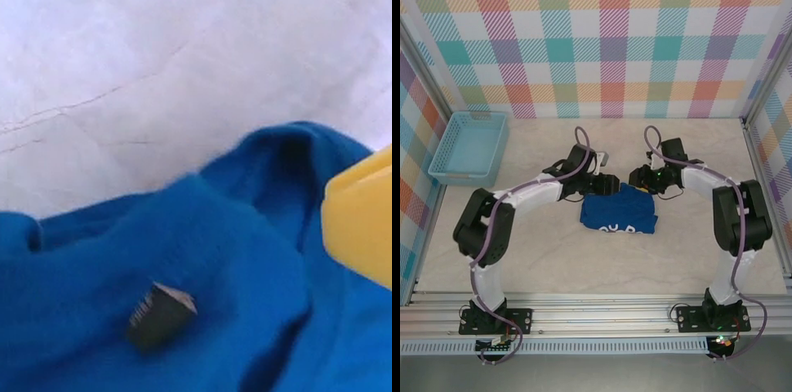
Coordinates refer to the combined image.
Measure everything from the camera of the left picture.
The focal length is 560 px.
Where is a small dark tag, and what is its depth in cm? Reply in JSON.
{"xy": [162, 315], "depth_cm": 15.6}
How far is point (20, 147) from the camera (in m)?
0.18
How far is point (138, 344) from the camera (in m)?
0.16
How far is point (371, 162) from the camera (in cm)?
15.7
